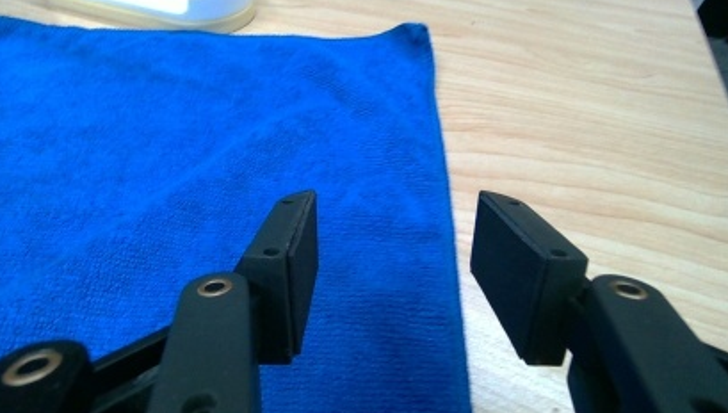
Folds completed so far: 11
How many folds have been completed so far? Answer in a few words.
11 folds

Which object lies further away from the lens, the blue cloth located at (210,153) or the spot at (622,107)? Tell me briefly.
The farther one is the spot at (622,107).

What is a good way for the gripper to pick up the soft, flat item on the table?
Pinch it by a corner or edge

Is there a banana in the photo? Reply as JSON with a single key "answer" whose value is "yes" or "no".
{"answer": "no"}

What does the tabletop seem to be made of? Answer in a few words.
Light wood or wood-look laminate

